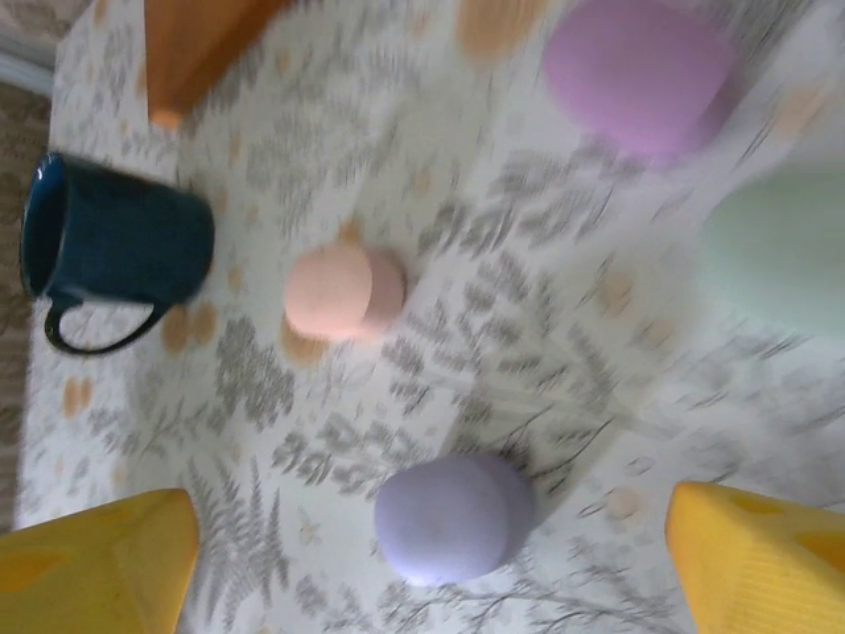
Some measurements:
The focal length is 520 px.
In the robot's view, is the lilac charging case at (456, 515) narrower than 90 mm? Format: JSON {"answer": true}
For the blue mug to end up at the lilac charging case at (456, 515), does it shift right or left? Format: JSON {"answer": "right"}
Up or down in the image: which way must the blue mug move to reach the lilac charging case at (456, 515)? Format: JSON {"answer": "down"}
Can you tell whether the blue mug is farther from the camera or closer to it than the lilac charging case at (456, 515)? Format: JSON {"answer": "farther"}
